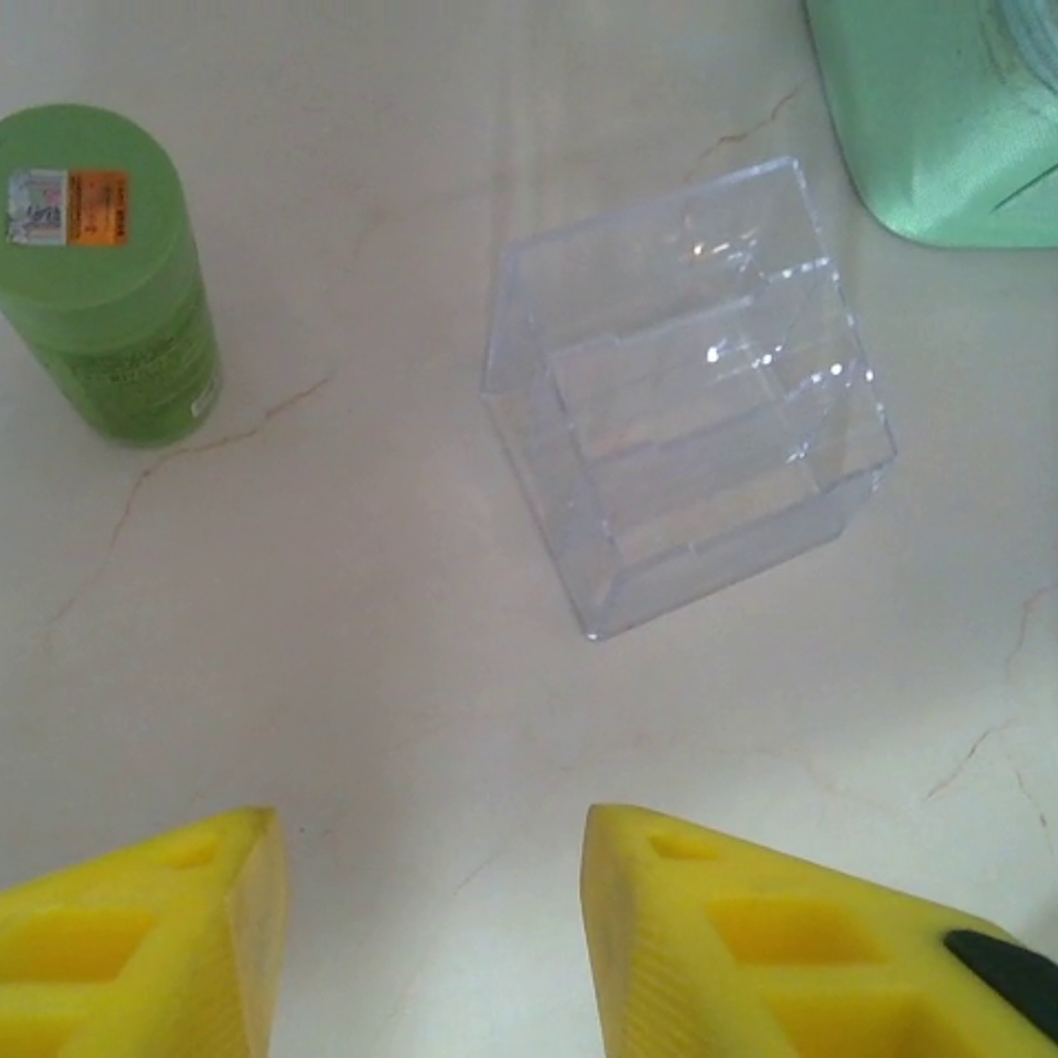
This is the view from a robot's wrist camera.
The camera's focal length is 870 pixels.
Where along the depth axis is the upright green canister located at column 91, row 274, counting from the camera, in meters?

0.184 m

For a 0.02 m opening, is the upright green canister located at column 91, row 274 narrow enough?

no

